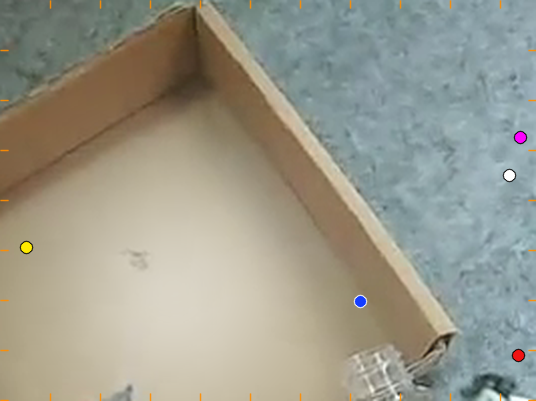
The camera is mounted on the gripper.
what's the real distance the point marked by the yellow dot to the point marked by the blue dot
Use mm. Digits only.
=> 129
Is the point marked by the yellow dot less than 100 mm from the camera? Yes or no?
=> no
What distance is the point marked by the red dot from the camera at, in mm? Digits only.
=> 318
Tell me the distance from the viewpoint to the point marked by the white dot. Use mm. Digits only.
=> 345
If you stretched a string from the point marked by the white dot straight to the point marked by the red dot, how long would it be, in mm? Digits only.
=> 67
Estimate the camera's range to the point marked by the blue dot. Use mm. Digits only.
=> 327
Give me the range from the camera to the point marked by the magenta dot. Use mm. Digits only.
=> 351
